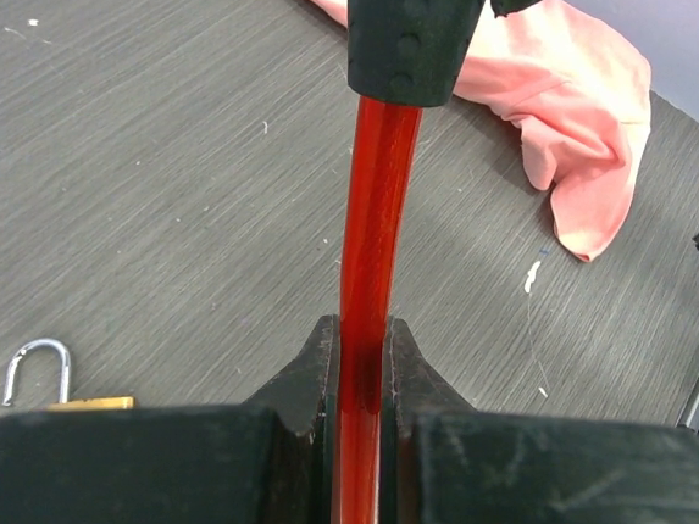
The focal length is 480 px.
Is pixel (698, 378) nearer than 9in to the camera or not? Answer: nope
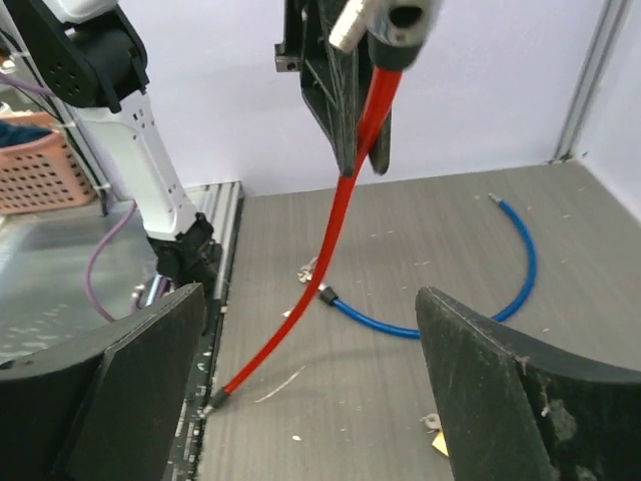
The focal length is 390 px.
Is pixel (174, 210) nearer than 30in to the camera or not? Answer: yep
